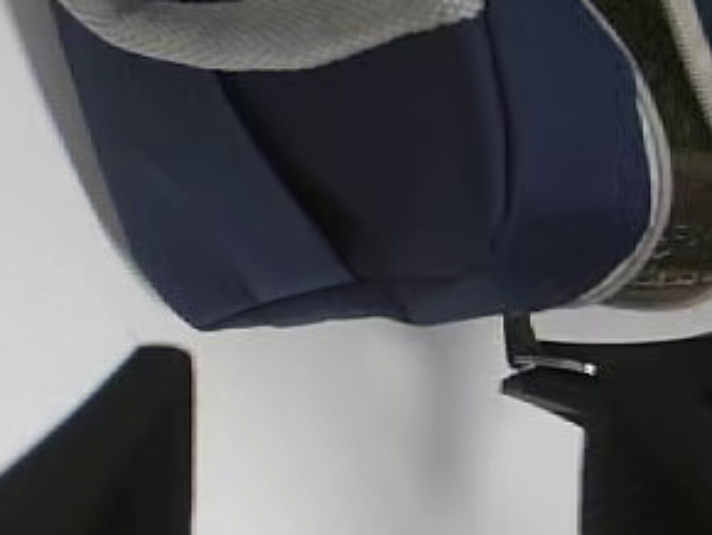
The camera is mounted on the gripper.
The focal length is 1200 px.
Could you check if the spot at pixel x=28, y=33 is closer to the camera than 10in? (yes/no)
no

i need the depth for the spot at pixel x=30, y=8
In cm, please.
40.0cm, roughly.

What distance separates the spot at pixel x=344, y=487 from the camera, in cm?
Maybe 44.3cm.

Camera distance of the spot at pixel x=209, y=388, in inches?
I'd say 16.7in.

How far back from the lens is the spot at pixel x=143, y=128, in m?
0.349m, roughly.

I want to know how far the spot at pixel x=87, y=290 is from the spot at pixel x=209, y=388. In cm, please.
Best guess: 5.4cm.

